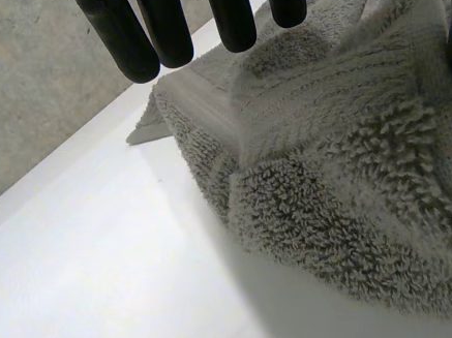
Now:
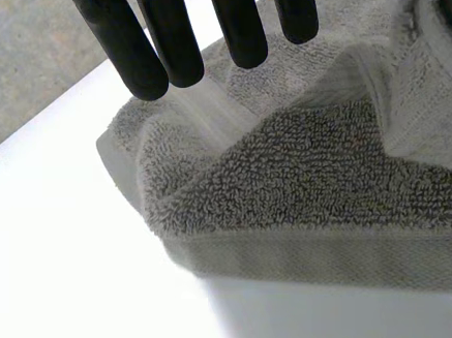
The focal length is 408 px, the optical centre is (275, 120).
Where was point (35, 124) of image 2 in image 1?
[36, 174]
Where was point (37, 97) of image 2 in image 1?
[42, 144]
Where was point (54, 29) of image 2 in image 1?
[57, 75]
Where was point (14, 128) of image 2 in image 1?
[19, 176]
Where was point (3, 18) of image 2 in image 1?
[6, 66]
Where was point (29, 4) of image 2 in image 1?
[32, 51]
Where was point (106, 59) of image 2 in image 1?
[111, 102]
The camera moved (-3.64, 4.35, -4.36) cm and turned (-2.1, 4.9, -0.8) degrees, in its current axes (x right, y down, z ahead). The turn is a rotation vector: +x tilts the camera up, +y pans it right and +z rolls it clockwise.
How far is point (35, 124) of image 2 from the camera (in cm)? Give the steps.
Same point in image 1: (36, 174)
Lens distortion: small
Corrected for the turn = (36, 174) rotated by (2.1, -4.9, 0.8) degrees = (-13, 158)
Parallax in x = -13 − 35 = -48 px
Pixels from centre = -13 − 275 = -288 px
Depth = (focal length × move right − pixels from centre × move ahead) / parallax = (408 × (-3.64) − (-288) × (-4.36)) / (-48) = (-1485.12 − 1255.68) / (-48) = -2740.8 / (-48) = 57.1 cm
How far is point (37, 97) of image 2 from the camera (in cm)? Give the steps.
Same point in image 1: (42, 144)
Lens distortion: small
Corrected for the turn = (42, 144) rotated by (2.1, -4.9, 0.8) degrees = (-7, 126)
Parallax in x = -7 − 37 = -44 px
Pixels from centre = -7 − 275 = -282 px
Depth = (focal length × move right − pixels from centre × move ahead) / parallax = (408 × (-3.64) − (-282) × (-4.36)) / (-44) = (-1485.12 − 1229.52) / (-44) = -2714.64 / (-44) = 61.7 cm
